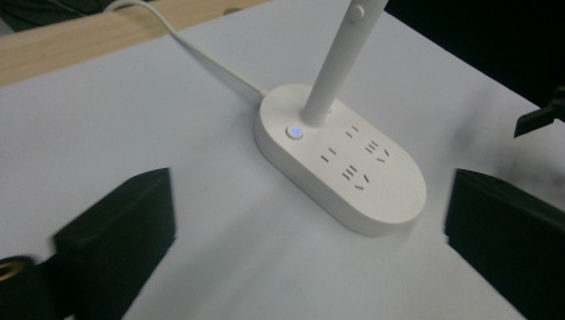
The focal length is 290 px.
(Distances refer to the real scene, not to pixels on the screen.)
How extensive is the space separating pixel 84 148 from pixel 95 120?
3.1cm

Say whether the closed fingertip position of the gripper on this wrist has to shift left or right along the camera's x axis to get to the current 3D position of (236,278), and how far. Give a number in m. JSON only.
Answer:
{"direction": "left", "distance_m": 0.043}

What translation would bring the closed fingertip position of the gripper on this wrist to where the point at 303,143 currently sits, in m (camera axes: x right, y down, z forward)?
(0.009, -0.023, 0.146)

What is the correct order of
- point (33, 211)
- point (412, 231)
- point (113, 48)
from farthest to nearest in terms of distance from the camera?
point (113, 48)
point (412, 231)
point (33, 211)

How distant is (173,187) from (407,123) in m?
0.285

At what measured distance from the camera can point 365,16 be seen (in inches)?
7.35

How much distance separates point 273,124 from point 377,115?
0.520 ft

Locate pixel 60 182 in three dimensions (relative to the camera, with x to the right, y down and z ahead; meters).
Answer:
(-0.168, 0.016, 0.217)

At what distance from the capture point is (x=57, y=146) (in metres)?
0.232

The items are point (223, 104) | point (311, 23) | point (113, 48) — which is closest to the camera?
point (223, 104)

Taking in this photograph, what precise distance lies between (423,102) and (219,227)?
1.073 feet

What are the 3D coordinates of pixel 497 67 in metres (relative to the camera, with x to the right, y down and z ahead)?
(0.451, -0.195, 0.601)

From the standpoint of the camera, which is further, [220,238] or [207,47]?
[207,47]

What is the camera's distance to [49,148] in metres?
0.229

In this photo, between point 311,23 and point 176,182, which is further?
point 311,23

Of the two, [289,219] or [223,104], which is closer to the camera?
[289,219]

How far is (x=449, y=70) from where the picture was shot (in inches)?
18.46

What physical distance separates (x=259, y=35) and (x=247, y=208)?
25.6cm

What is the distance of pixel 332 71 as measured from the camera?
224mm

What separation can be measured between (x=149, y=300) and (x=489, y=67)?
73.1 cm

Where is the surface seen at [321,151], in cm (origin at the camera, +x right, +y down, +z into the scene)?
(3.5, -0.8, 25.9)

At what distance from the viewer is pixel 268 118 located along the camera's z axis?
26.7 centimetres

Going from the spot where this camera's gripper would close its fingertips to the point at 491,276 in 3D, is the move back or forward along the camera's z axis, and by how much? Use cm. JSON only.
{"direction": "back", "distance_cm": 4.0}

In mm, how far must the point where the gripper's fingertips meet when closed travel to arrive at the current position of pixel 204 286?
136

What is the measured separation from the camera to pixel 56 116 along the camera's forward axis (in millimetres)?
246

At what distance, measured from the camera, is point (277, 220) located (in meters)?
0.244

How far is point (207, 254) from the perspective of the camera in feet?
0.705
